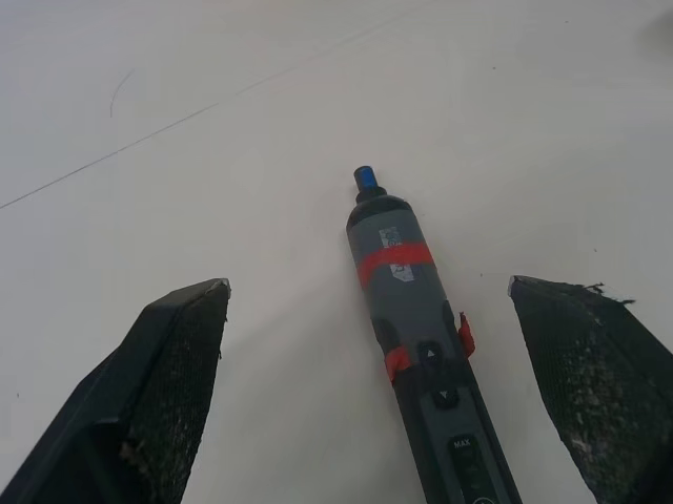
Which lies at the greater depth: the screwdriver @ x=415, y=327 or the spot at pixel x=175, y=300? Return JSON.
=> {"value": "screwdriver @ x=415, y=327"}
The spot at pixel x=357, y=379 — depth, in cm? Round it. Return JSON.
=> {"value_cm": 18}
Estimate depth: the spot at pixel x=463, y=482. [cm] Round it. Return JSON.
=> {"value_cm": 14}
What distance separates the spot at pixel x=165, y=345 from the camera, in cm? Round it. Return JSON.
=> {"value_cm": 7}
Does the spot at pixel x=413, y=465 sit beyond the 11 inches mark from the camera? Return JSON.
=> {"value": false}
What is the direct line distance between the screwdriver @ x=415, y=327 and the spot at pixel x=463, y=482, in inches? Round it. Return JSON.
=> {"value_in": 2}
